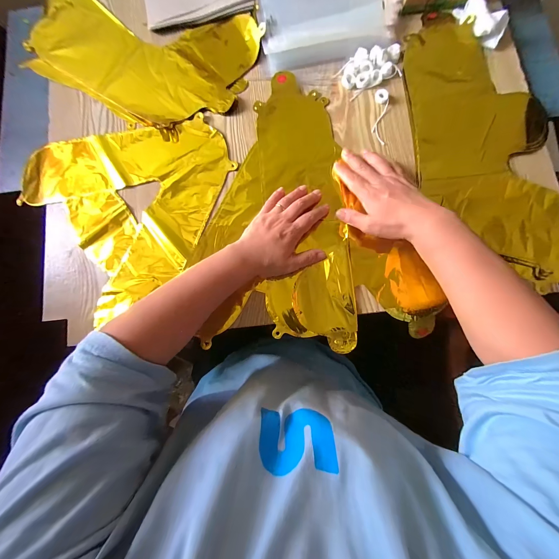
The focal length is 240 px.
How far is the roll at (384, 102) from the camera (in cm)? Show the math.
Edge pixels: (385, 88), (380, 145)
Real span ~ 9.1 cm
Span in the image = sqrt((385 - 380)**2 + (145 - 88)**2) = 57 px
Distance from the camera = focal length * real span / span in the image = 240 * 9.1 / 57 = 38.3 cm
